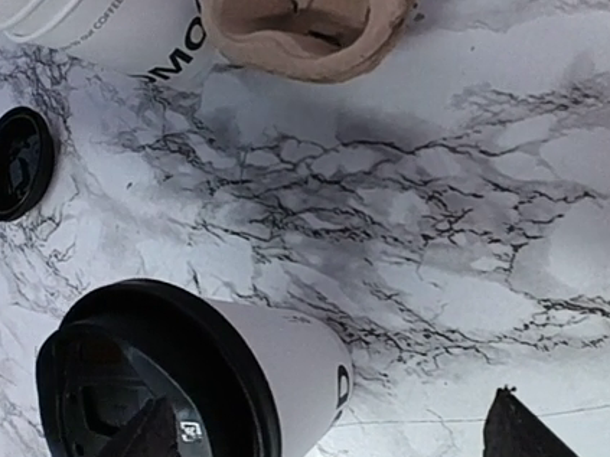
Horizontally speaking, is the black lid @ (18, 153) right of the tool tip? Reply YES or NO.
NO.
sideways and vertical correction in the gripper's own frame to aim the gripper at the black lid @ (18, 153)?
You'd move 9.8 inches left and 2.0 inches down.
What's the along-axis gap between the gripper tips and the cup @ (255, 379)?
Approx. 1.0 inches.
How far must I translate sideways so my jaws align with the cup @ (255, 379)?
For the cup @ (255, 379): 0.8 inches left.
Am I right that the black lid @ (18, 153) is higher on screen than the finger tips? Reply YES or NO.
YES.
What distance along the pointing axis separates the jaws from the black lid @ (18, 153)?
Around 10.4 inches to go.
